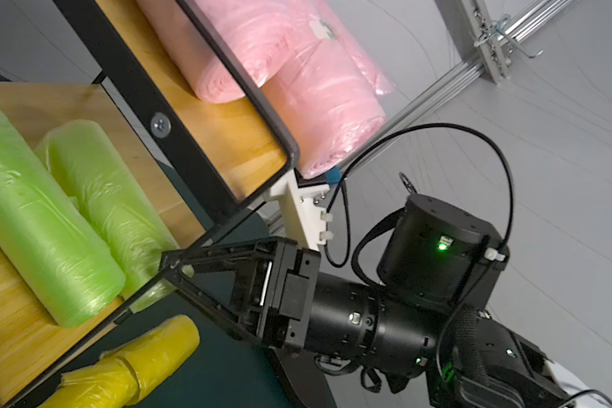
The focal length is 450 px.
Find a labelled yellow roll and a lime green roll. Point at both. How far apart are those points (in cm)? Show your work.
Labelled yellow roll: pixel (167, 346), depth ≈ 53.1 cm
Lime green roll: pixel (64, 263), depth ≈ 26.0 cm
Difference in the image plane ≈ 10.3 cm
Depth difference = 53.1 − 26.0 = 27.1 cm
Straight-line distance = √(difference in the image plane² + depth difference²) = √(10.3² + 27.1²) = 29.0 cm
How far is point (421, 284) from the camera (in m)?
0.318
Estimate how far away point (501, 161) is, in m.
0.840
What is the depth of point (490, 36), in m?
0.795
